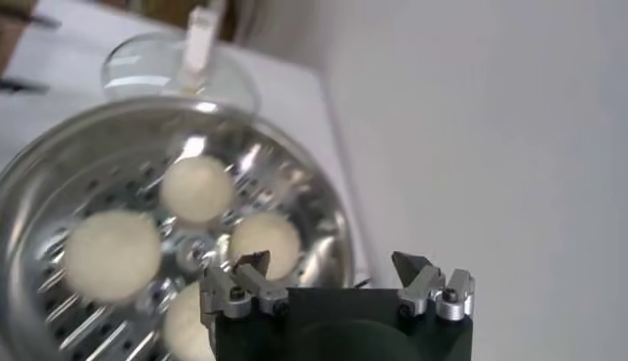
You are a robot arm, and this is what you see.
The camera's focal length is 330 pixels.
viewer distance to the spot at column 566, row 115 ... 35.9 cm.
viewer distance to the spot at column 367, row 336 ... 12.8 cm.
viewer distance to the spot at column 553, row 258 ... 35.5 cm.
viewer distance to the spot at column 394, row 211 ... 60.6 cm.
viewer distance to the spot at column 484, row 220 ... 43.9 cm.
